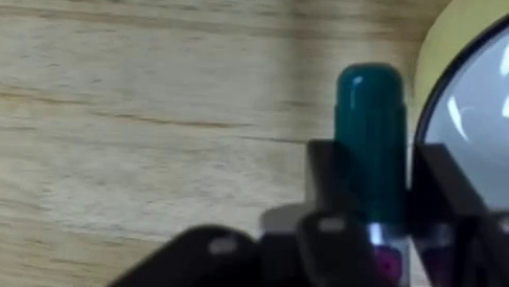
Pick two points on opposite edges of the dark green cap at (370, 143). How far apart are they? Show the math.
Physical span: about 3.6 cm
Opposite edges: (370, 63), (370, 224)
Span in the image = 224 - 63 = 161 px
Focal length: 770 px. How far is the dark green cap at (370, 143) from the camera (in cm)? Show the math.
Depth = focal length * physical span / span in the image = 770 * 3.6 / 161 = 17.2 cm
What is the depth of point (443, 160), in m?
0.156
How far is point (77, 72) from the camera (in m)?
0.310
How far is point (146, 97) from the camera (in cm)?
30.9
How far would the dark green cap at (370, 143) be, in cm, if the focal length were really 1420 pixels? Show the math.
Depth = focal length * physical span / span in the image = 1420 * 3.6 / 161 = 31.8 cm
